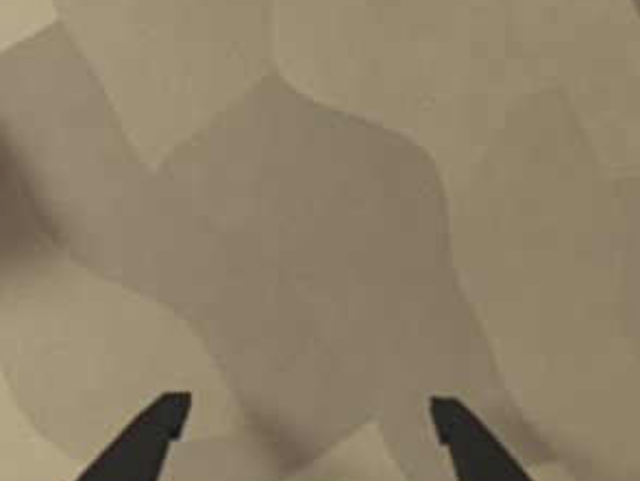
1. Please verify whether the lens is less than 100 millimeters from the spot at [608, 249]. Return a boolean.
False
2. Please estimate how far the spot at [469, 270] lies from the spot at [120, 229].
103 millimeters.
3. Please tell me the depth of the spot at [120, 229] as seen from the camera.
189 millimeters.
